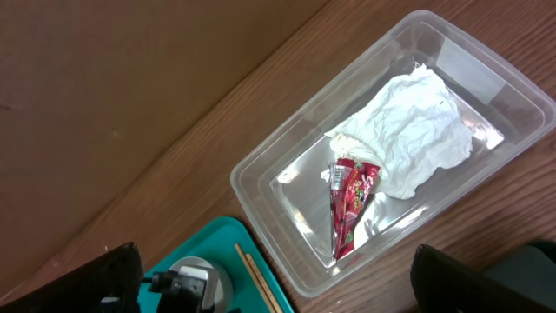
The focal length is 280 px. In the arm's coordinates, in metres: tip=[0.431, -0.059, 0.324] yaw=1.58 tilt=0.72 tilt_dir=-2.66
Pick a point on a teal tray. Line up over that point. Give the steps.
Teal tray: at (209, 246)
Spot straight below the gripper: (365, 224)
Error right in the picture: about -0.261 m
Error up in the picture: about -0.043 m
Picture right, in the arm's axes = (cos(yaw), sin(yaw)) = (cos(1.58), sin(1.58)) = (-0.009, 1.000)
Picture up, in the arm's axes = (-sin(yaw), cos(yaw)) = (-1.000, -0.009)
Move = error right * picture right + error up * picture up = -0.261 * (-0.009, 1.000) + (-0.043) * (-1.000, -0.009) = (0.045, -0.261) m
Goal = tip + move = (0.431, -0.059) + (0.045, -0.261) = (0.476, -0.320) m
Length of the move = sqrt(0.045^2 + (-0.261)^2) = 0.265 m
Already lined up (within 0.02 m)? 0.265 >= 0.02, so no
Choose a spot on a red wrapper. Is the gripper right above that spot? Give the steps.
Red wrapper: at (354, 175)
Spot straight below the gripper: (365, 224)
Error right in the picture: about -0.006 m
Error up in the picture: about 0.063 m
Picture right, in the arm's axes = (cos(yaw), sin(yaw)) = (cos(1.58), sin(1.58)) = (-0.009, 1.000)
Picture up, in the arm's axes = (-sin(yaw), cos(yaw)) = (-1.000, -0.009)
Move = error right * picture right + error up * picture up = -0.006 * (-0.009, 1.000) + 0.063 * (-1.000, -0.009) = (-0.063, -0.007) m
Goal = tip + move = (0.431, -0.059) + (-0.063, -0.007) = (0.368, -0.066) m
Length of the move = sqrt((-0.063)^2 + (-0.007)^2) = 0.063 m
Lined up (within 0.02 m)? 0.063 >= 0.02, so no
